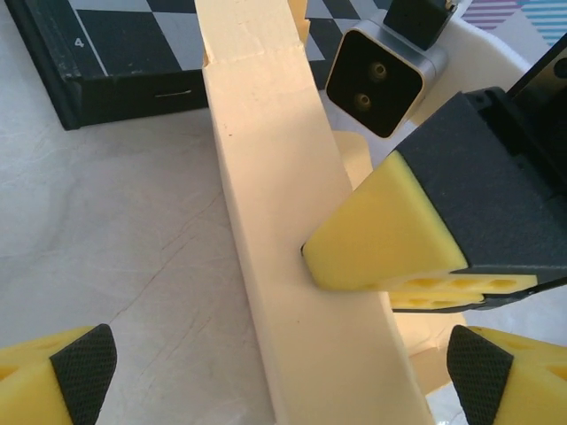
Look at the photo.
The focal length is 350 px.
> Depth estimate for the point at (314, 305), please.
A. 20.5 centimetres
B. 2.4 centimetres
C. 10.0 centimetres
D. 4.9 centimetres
C
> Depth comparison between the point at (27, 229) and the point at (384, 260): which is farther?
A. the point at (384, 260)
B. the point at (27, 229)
B
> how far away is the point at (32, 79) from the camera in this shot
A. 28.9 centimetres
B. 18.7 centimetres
B
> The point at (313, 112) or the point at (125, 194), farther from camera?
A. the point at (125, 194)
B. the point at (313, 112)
A
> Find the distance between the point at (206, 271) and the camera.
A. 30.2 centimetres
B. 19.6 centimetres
B
